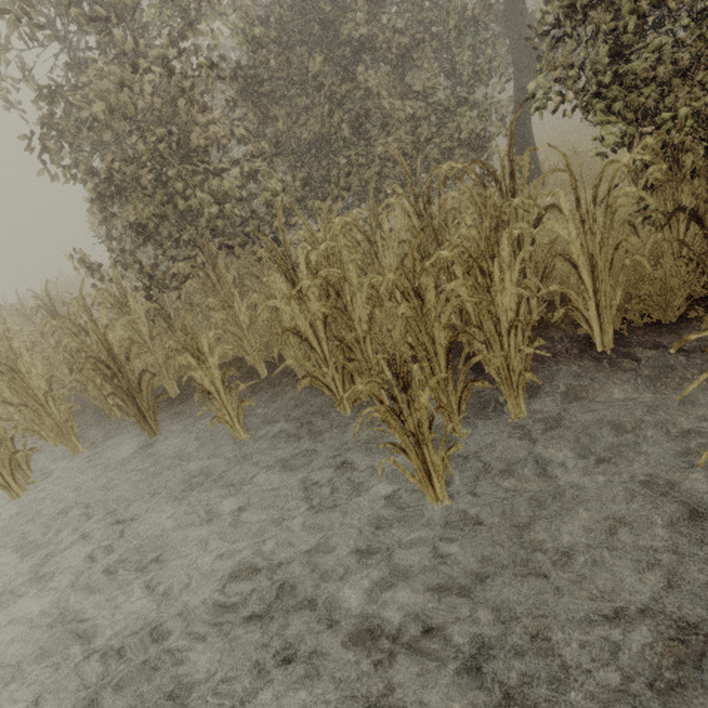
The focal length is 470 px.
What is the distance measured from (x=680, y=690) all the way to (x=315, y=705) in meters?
1.55

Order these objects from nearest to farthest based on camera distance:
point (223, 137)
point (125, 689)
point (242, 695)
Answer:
point (242, 695)
point (125, 689)
point (223, 137)

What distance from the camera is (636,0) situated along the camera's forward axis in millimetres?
4016

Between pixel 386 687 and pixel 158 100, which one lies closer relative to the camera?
pixel 386 687

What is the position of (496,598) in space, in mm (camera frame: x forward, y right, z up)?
(2383, 732, -1272)

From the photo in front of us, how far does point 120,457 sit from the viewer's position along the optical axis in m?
5.54

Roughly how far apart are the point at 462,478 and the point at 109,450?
15.3ft

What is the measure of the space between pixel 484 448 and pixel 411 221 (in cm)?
257

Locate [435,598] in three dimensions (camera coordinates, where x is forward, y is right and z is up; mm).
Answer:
(2490, 438, -1334)

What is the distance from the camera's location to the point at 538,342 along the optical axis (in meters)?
3.72

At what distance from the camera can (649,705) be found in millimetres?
1776

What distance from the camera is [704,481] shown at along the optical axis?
264 centimetres

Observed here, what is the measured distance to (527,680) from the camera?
1.98 meters

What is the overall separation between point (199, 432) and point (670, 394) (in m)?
4.58

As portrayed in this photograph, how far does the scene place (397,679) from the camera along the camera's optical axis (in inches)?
85.1

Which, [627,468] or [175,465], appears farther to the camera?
[175,465]

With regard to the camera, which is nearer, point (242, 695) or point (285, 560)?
point (242, 695)

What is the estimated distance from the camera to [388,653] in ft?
7.52

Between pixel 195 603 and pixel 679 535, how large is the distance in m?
2.88

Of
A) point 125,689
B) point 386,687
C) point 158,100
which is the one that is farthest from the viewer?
point 158,100

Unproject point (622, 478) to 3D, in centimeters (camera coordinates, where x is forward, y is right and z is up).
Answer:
(285, 161, -76)

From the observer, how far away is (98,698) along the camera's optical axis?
2575 mm

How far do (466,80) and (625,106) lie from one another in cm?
581
